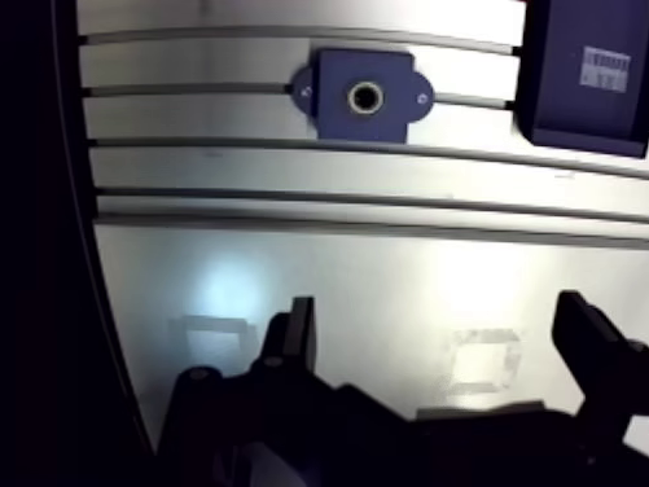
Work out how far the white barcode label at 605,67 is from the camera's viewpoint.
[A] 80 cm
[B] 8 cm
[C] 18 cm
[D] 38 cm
D

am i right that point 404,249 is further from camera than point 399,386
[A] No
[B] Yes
A

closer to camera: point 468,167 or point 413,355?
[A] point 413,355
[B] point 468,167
B

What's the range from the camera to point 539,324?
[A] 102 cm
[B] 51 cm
B

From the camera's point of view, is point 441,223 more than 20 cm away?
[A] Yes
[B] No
A

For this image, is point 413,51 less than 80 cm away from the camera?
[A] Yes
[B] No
A

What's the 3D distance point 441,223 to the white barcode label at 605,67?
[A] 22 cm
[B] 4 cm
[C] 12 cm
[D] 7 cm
A

